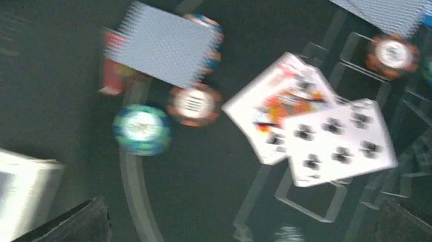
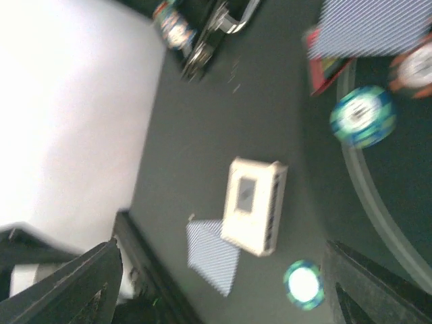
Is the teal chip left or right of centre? right
